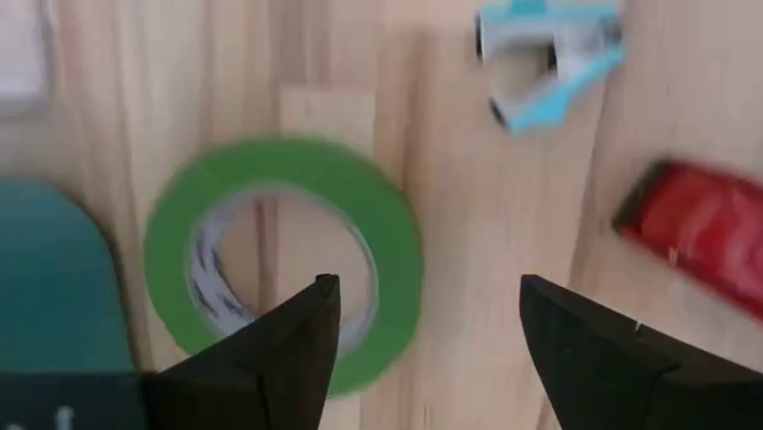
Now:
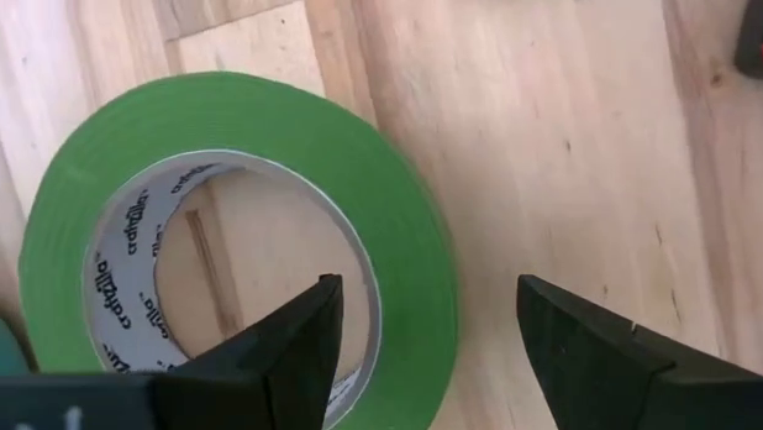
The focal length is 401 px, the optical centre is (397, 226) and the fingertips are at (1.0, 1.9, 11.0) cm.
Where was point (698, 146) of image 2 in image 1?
[578, 263]
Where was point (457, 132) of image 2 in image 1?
[449, 200]
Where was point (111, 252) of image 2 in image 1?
[204, 226]
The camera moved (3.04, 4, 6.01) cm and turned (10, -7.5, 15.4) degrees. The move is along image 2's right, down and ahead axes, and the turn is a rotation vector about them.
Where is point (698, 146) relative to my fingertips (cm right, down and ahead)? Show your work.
Match in image 1: (578, 263)
Lens distortion: small
Without the rotation = (578, 263) rotated by (-10, 7.5, -15.4) degrees = (664, 278)
Disparity in y = 278 − 146 = 132 px
Pixels from centre = 278 − 226 = 52 px
Depth = (focal length × move down − pixels from centre × move ahead) ÷ disparity = (401 × 4 − 52 × 6.01) ÷ 132 = (1604 − 312.52) ÷ 132 = 1291.48 ÷ 132 = 9.8 cm
Right of the camera = (x − centre x) × depth ÷ focal length = (698 − 397) × 9.8 ÷ 401 = 7.4 cm
Down from the camera = (y − centre y) × depth ÷ focal length = (146 − 226) × 9.8 ÷ 401 = -2.0 cm
Offset = (right, down, depth) − fingertips = (7.4, -2.0, 9.8) − (1.0, 1.9, 11.0) = (6.4, -3.9, -1.2) cm
If I closed now, would that point be between the fingertips? no
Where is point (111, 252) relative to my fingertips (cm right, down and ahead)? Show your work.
Match in image 1: (204, 226)
Lens distortion: small
Without the rotation = (204, 226) rotated by (-10, 7.5, -15.4) degrees = (277, 338)
Disparity in x = 277 − 111 = 166 px
Pixels from centre = 277 − 397 = -120 px
Depth = (focal length × move right − pixels from centre × move ahead) ÷ disparity = (401 × 3.04 − (-120) × 6.01) ÷ 166 = (1219.04 − (-721.2)) ÷ 166 = 1940.24 ÷ 166 = 11.7 cm
Right of the camera = (x − centre x) × depth ÷ focal length = (111 − 397) × 11.7 ÷ 401 = -8.3 cm
Down from the camera = (y − centre y) × depth ÷ focal length = (252 − 226) × 11.7 ÷ 401 = 0.8 cm
Offset = (right, down, depth) − fingertips = (-8.3, 0.8, 11.7) − (1.0, 1.9, 11.0) = (-9.3, -1.1, 0.7) cm
If I closed now, would that point be between the fingertips? no
